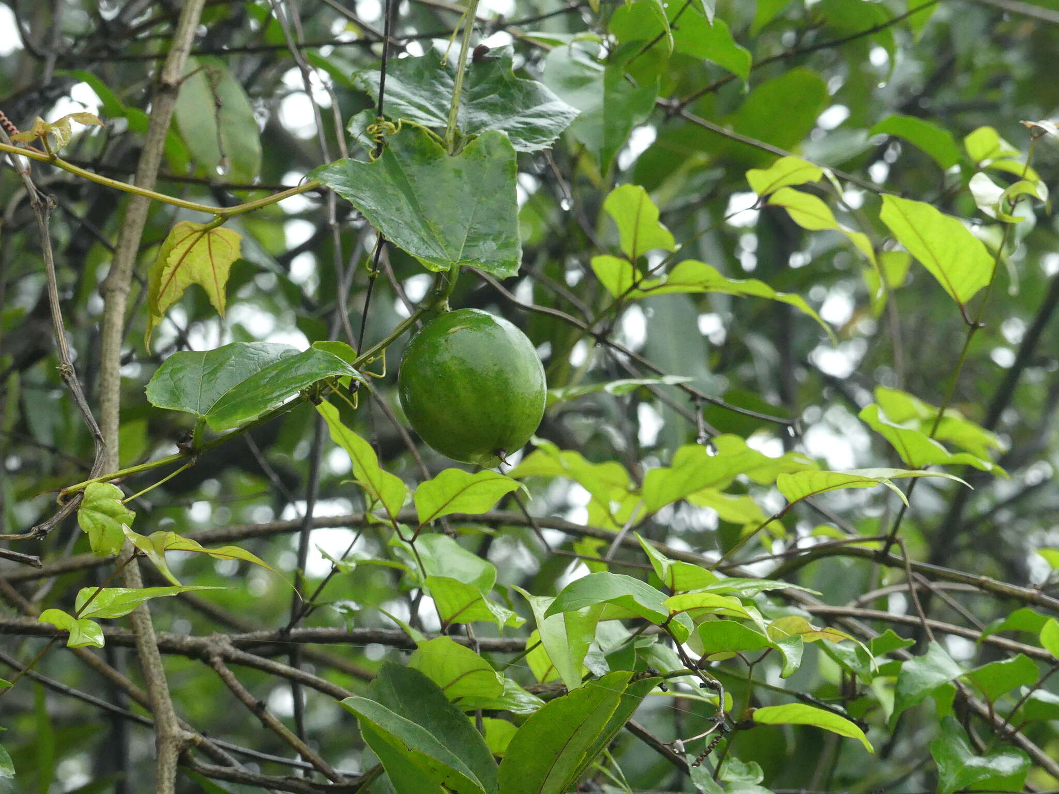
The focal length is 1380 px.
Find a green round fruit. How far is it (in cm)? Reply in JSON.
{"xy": [471, 385], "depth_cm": 44.6}
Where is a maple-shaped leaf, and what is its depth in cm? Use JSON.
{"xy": [190, 268], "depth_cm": 50.2}
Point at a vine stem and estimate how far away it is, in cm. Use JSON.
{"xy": [245, 427], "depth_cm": 41.7}
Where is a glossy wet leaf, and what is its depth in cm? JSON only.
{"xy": [477, 97], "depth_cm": 48.7}
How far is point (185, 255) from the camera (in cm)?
49.5
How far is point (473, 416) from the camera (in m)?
0.45
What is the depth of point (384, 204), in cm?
43.1
